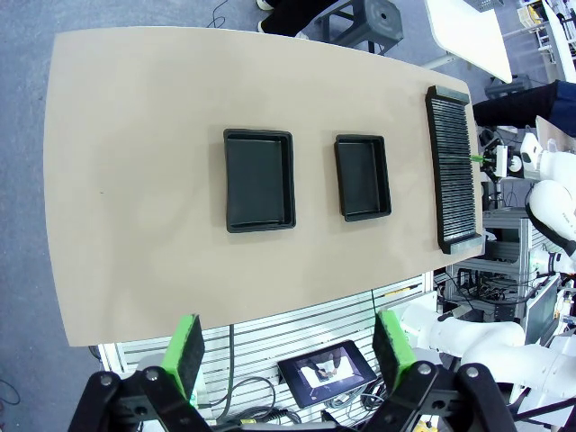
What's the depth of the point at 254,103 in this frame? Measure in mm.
About 617 mm.
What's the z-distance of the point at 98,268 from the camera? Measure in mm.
About 500 mm.
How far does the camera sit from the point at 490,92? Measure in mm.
About 2449 mm.
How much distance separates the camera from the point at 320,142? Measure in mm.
About 687 mm.
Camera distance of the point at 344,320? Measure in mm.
About 903 mm.
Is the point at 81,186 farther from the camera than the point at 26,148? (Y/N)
N.
